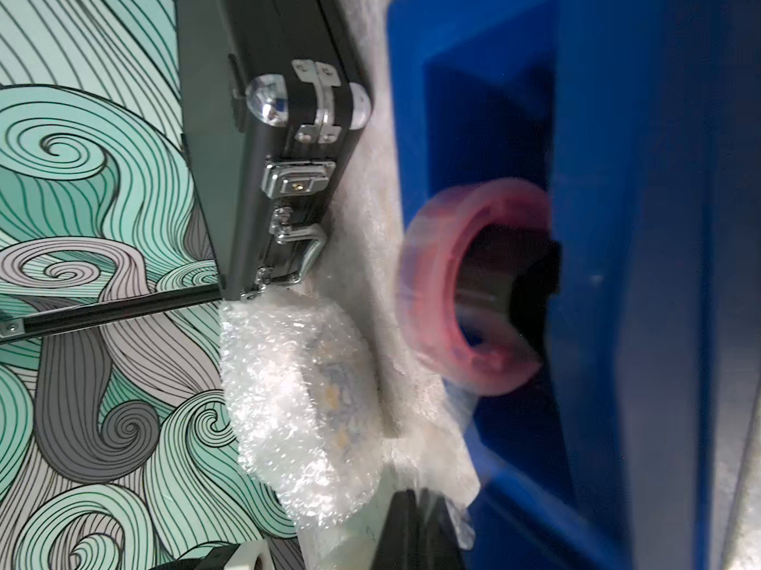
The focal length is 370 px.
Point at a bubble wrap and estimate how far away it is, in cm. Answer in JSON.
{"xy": [295, 355], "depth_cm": 21.9}
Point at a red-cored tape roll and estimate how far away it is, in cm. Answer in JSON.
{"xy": [492, 366], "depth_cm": 7.3}
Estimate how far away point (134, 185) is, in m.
0.500
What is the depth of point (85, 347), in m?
0.697
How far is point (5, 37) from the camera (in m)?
0.309
